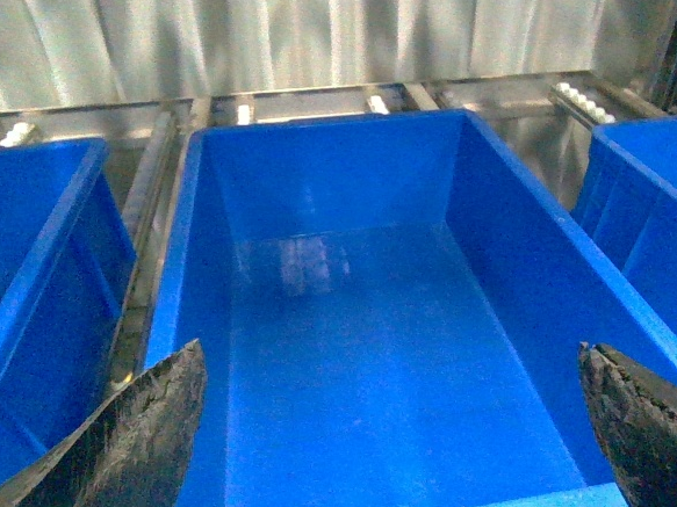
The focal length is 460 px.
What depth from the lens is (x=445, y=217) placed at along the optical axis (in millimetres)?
701

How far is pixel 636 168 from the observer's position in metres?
0.47

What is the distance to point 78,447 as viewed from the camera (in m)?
0.07

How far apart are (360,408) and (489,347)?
163 millimetres

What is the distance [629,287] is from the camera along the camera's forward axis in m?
0.34

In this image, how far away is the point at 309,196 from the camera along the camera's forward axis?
0.66 meters

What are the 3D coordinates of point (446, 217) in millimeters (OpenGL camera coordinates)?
(163, 54, -696)

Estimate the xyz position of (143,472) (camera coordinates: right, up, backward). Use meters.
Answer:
(-0.034, -0.038, -0.080)

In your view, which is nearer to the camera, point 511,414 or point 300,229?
point 511,414

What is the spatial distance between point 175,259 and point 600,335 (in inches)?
14.05

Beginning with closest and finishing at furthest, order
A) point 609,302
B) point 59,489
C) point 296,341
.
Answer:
point 59,489 < point 609,302 < point 296,341

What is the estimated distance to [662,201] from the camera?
1.442 feet

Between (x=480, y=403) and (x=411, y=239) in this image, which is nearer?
(x=480, y=403)

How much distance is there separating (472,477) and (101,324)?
0.41m

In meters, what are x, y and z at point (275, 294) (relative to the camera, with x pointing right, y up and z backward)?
(-0.081, -0.053, -0.600)

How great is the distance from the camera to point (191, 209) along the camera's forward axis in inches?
19.06

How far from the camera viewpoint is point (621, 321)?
327 millimetres

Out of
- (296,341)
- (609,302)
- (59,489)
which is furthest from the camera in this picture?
(296,341)

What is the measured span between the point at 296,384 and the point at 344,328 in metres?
0.09

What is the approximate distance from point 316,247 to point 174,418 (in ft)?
1.92

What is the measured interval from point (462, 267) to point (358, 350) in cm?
20.1

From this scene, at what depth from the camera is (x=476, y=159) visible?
591 mm

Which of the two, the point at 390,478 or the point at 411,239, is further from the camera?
the point at 411,239
